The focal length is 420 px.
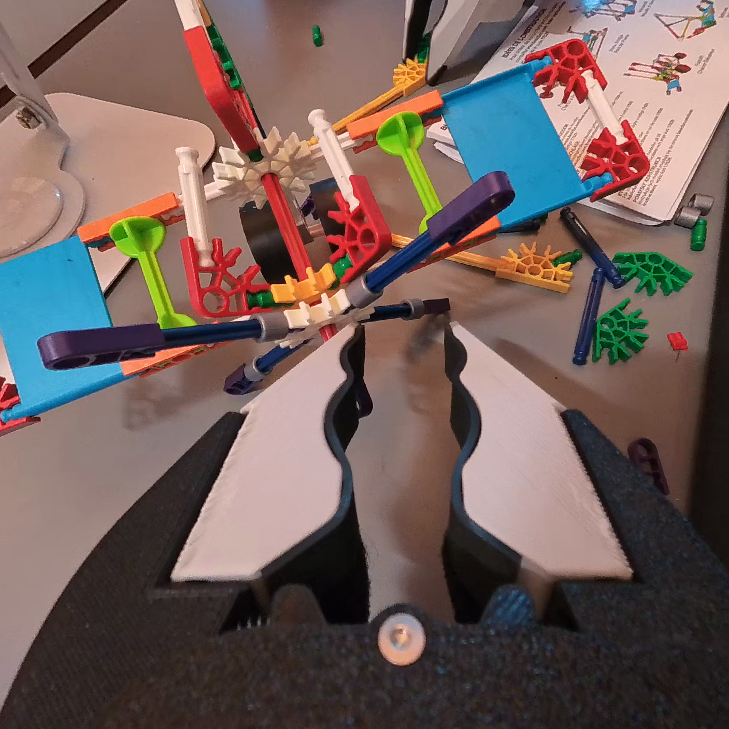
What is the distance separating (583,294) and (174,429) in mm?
212

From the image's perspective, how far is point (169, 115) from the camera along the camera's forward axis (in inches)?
12.25

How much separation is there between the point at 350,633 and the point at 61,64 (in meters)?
0.47

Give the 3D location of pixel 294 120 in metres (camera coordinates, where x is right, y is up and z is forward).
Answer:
(-0.045, 0.165, 0.295)

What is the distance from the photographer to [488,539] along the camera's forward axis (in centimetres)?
6.5

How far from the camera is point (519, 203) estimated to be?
0.505ft

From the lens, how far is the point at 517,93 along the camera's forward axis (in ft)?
0.53

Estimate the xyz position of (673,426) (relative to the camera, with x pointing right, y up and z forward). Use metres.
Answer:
(0.136, -0.027, 0.167)

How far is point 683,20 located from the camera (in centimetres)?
24.9

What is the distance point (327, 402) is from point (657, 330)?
0.18 m

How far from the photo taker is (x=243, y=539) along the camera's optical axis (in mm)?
69

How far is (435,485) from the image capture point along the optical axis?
176mm

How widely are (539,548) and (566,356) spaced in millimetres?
149

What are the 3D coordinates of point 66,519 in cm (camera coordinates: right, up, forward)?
(-12.9, -6.9, 19.9)

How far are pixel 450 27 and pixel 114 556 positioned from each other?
317mm

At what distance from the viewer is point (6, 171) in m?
0.30

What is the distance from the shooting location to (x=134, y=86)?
33.8 centimetres
